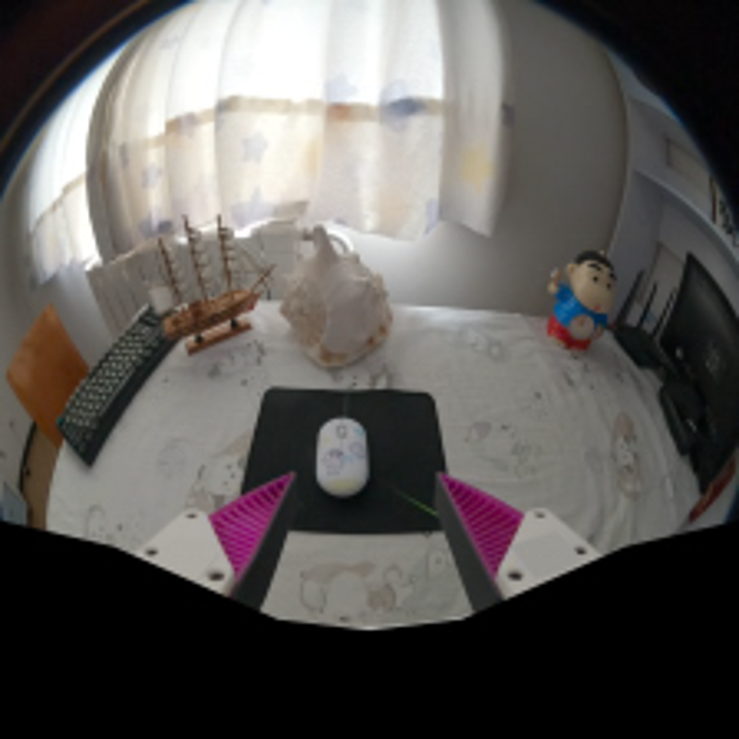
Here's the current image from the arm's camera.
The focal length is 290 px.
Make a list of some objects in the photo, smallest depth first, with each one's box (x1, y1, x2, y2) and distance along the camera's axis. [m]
white computer mouse: [317, 419, 370, 498]; 0.321 m
black mouse pad: [241, 389, 445, 534]; 0.362 m
large conch shell: [280, 228, 393, 366]; 0.408 m
wooden model ship: [158, 214, 274, 353]; 0.432 m
cartoon boy figurine: [548, 251, 617, 350]; 0.459 m

